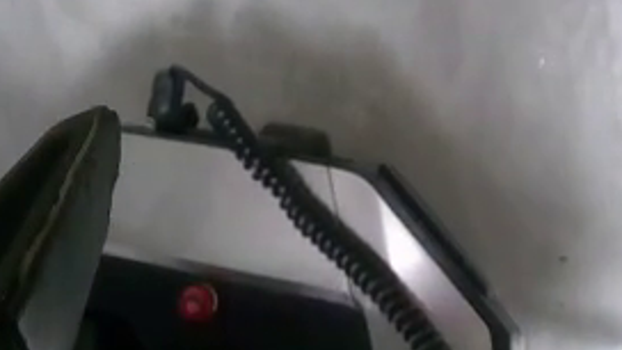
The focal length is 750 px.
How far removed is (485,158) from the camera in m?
0.727

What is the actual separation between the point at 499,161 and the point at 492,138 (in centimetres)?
2.4

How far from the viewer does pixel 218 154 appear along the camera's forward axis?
0.534 metres

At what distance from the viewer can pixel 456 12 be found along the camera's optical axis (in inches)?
28.10

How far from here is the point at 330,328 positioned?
1.738ft

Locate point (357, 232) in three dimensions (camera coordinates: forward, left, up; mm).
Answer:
(509, -32, -38)

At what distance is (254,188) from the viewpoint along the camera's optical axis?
528 mm

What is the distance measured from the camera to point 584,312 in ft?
2.367

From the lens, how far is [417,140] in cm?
74.4

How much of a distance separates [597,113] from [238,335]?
0.392 meters

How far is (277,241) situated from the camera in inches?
20.87

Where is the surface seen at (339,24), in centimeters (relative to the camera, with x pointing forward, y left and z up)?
(75.1, -3.0, 15.4)

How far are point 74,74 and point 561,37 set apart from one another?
1.734 feet

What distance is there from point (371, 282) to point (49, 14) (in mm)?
547

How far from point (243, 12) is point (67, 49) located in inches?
8.52

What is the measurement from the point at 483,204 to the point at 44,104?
0.506m

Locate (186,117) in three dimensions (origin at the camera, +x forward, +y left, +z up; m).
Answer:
(0.578, 0.095, 0.045)

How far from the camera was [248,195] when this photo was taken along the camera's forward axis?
53.1 centimetres
